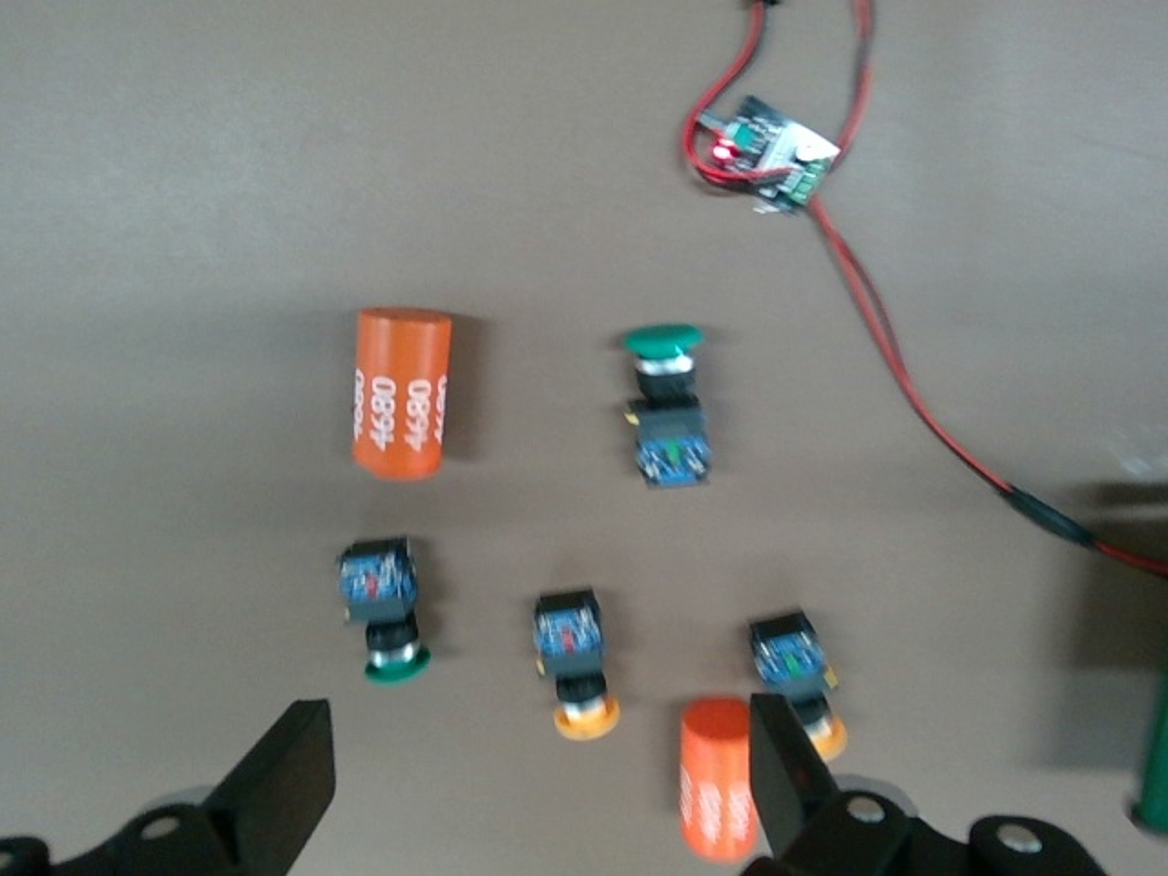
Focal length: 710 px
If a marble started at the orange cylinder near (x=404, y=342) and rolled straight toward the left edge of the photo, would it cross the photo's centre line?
No

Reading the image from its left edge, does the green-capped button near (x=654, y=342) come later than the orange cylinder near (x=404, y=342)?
Yes

